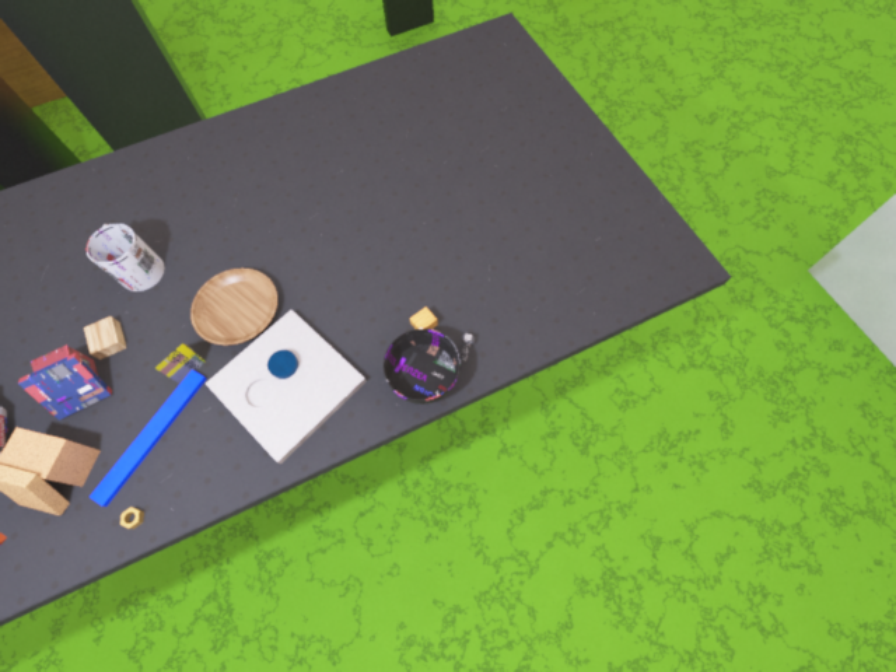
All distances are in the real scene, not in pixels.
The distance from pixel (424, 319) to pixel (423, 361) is 7.1 cm.
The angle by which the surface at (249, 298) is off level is 0°.
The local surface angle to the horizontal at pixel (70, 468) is 90°.
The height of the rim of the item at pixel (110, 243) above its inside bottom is 9.0 cm.
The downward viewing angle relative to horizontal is 66°.
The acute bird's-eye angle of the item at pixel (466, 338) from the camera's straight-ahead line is 18°.
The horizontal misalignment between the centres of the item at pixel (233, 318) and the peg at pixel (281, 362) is 15.2 cm.
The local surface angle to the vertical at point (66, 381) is 30°.
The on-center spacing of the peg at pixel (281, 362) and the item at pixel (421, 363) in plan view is 22.8 cm.
